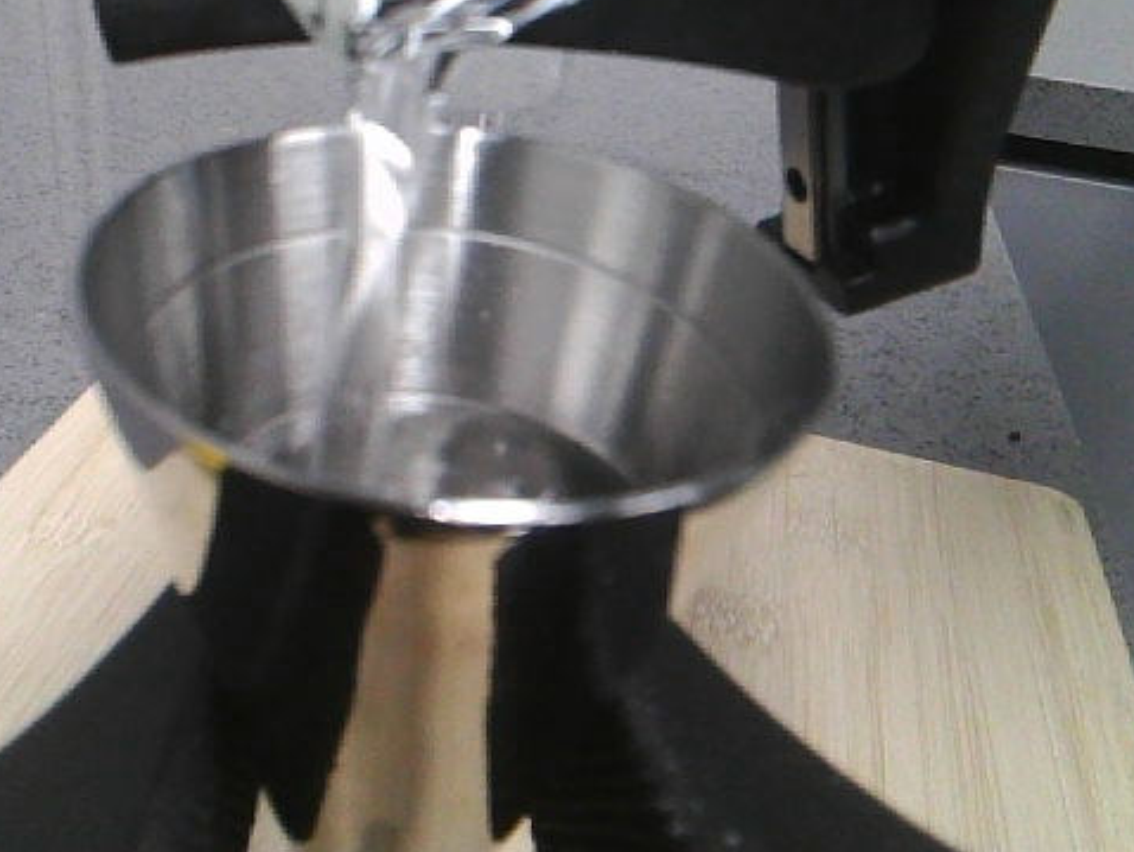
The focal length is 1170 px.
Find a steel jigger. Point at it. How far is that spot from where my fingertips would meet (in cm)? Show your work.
Where the fingertips would meet: at (400, 588), depth ≈ 11.6 cm
Steel jigger: at (428, 606), depth ≈ 5.9 cm
Ahead = object depth − fingertip depth = 5.9 − 11.6 = -5.7 cm
Right of the fingertips ≈ 0.2 cm
Down from the fingertips ≈ -1.5 cm
Distance = √(ahead² + right² + down²) = √((-5.7)² + 0.2² + (-1.5)²) = 5.9 cm
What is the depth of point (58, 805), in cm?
6.6
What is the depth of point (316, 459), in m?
0.096
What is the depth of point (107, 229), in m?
0.076
